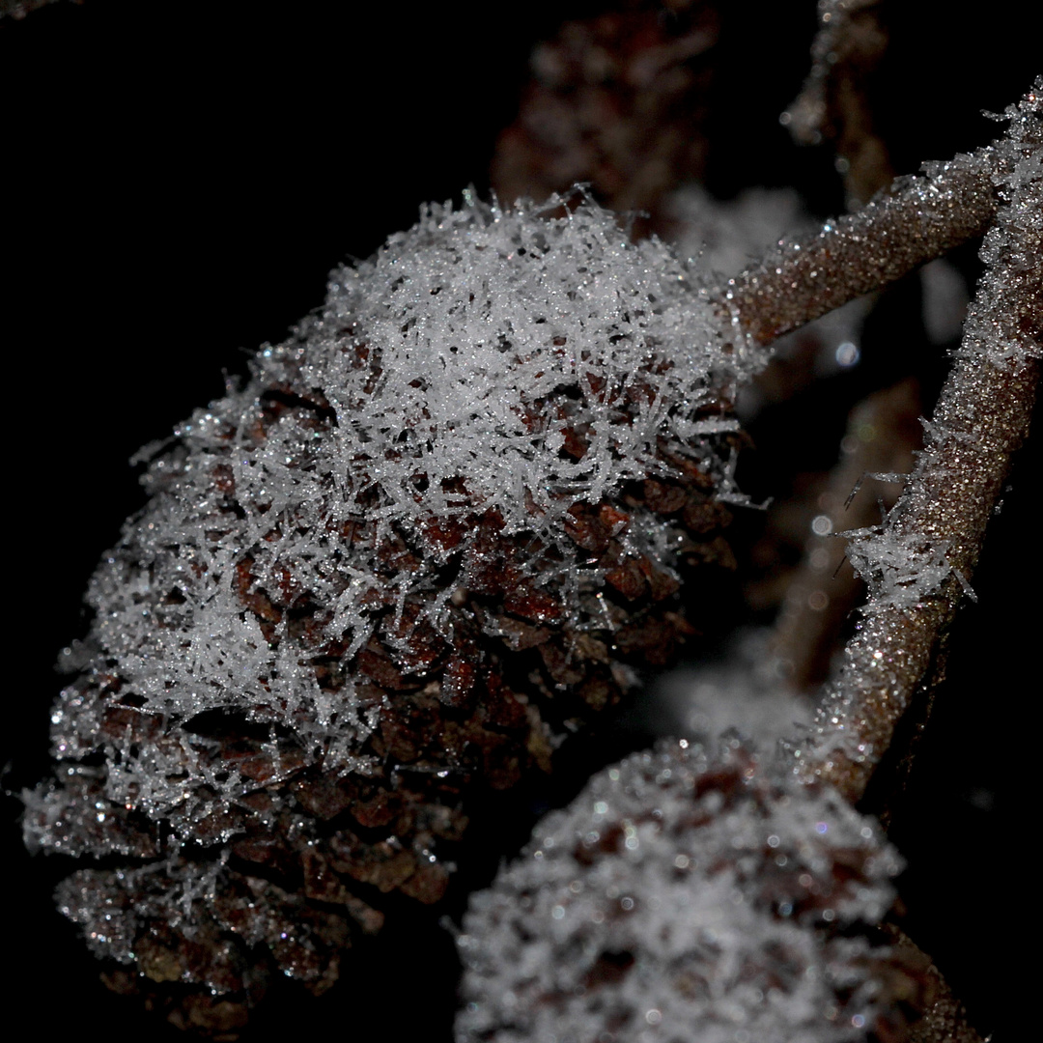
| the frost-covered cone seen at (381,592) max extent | 1.8 cm |
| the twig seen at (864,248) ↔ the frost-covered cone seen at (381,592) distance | 1.2 cm |
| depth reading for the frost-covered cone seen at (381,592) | 2.9 cm |
